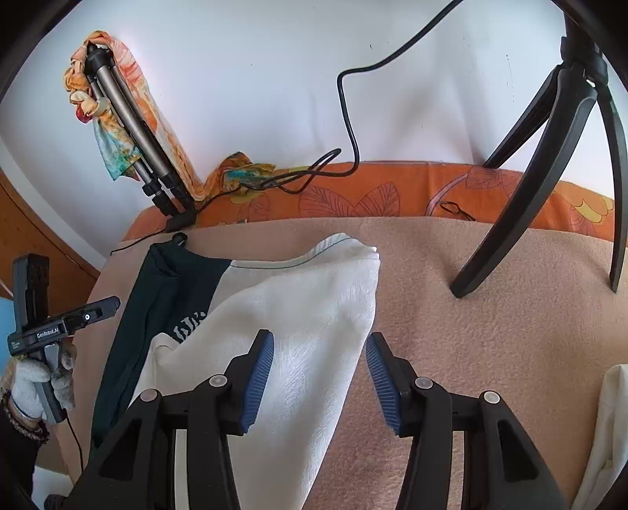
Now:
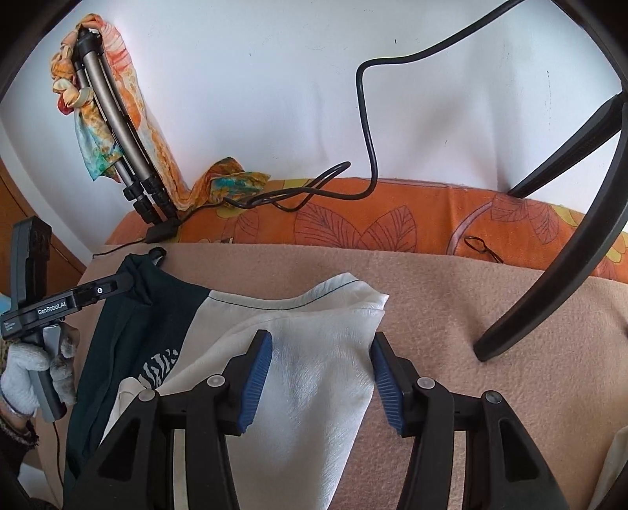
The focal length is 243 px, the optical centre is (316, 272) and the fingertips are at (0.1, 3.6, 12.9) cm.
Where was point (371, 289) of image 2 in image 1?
[362, 244]
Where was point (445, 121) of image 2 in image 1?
[420, 109]
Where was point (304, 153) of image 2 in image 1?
[303, 144]
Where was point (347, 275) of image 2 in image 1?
[342, 234]
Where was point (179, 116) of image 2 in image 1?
[190, 121]
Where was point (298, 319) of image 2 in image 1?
[304, 273]
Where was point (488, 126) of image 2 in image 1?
[457, 109]
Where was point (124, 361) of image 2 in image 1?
[155, 328]
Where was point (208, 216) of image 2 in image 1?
[223, 203]
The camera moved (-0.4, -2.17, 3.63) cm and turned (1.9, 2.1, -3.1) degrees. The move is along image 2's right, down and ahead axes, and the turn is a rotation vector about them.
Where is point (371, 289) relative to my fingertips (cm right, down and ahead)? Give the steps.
Match in image 1: (362, 244)
Lens distortion: small
Without the rotation = (362, 244) rotated by (-1.9, -2.1, 3.1) degrees = (354, 255)
Parallax in y = 255 - 289 = -34 px
Pixels from centre = 255 - 272 = -17 px
Depth = (focal length * move down - pixels from centre * move ahead) / parallax = (243 * (-2.17) - (-17) * 3.63) / (-34) = (-527.31 - (-61.71)) / (-34) = -465.6 / (-34) = 13.7 cm
Right of the camera = (x - centre x) * depth / focal length = (371 - 316) * 13.7 / 243 = 3.1 cm
Down from the camera = (y - centre y) * depth / focal length = (289 - 272) * 13.7 / 243 = 1.0 cm
Offset = (right, down, depth) - fingertips = (3.1, 1.0, 13.7) - (0.1, 3.6, 12.9) = (3.0, -2.6, 0.8) cm
If I closed now, would that point be between the fingertips? no
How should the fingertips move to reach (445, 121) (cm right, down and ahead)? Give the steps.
Match in image 1: (420, 109)
Lens distortion: too large to triangulate
Depth by eye ~ 13.9 cm
Right of the camera ~ 9.9 cm
Down from the camera ~ -11.5 cm
Offset = (right, down, depth) - fingertips = (9.9, -11.5, 13.9) - (0.1, 3.6, 12.9) = (9.8, -15.1, 1.0) cm
If I closed now, would that point be between the fingertips? no
